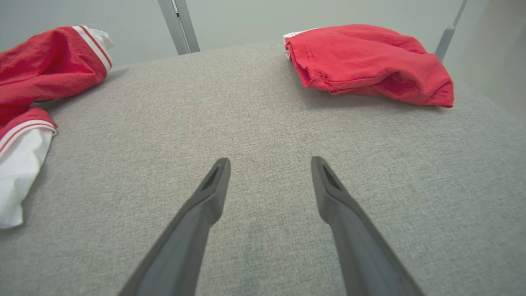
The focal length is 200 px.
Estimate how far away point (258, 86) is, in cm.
25.4
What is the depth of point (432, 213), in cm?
13.9
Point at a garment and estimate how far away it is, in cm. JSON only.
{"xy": [59, 64], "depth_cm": 26.4}
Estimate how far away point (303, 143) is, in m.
0.184
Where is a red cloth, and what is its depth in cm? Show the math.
Pixel: (360, 60)
Endpoints: (289, 51), (446, 71)
Size in pixels = √((446 - 289)² + (71 - 51)²) = 158 px
Physical size ≈ 16.1 cm
Distance from the camera = focal length · physical size / size in pixels = 200 · 16.1 / 158 = 20.4 cm
